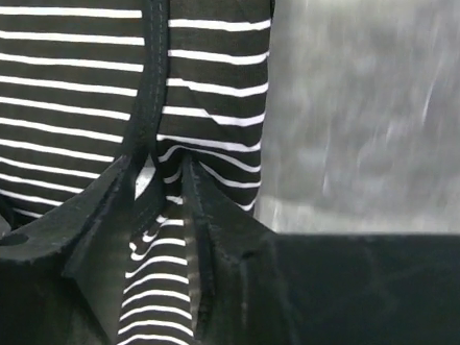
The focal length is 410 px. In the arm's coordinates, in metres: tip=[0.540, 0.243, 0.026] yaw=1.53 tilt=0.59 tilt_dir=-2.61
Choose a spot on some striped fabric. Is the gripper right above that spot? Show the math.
Striped fabric: pixel (2, 0)
Where the gripper would land: (159, 161)
Offset right in the image ~ -0.059 m
Offset up in the image ~ 0.056 m
Image right, in the arm's axes = (cos(yaw), sin(yaw)) = (cos(1.53), sin(1.53)) = (0.041, 0.999)
Image up, in the arm's axes = (-sin(yaw), cos(yaw)) = (-0.999, 0.041)
Move = offset right * image right + offset up * image up = -0.059 * (0.041, 0.999) + 0.056 * (-0.999, 0.041) = (-0.058, -0.057) m
New position = tip + move = (0.540, 0.243) + (-0.058, -0.057) = (0.482, 0.186) m
Length of the move = sqrt((-0.058)**2 + (-0.057)**2) = 0.081 m
Lined up (within 0.02 m)? 0.081 >= 0.02, so no
